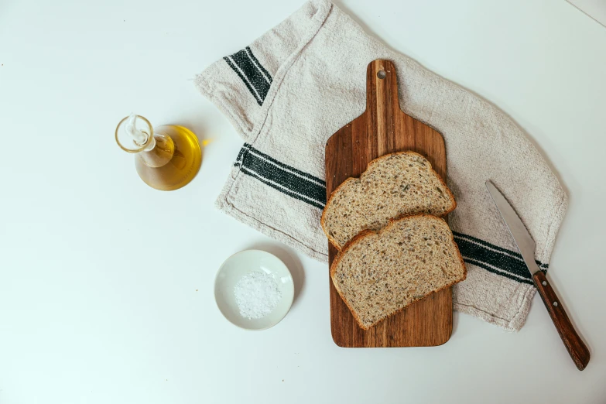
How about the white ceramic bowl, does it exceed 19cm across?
No
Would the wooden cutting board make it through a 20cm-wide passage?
Yes
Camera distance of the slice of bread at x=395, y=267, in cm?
54cm
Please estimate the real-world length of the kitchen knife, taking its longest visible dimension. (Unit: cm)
22cm
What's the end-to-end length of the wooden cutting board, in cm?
30cm
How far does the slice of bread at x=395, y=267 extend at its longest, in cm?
13cm
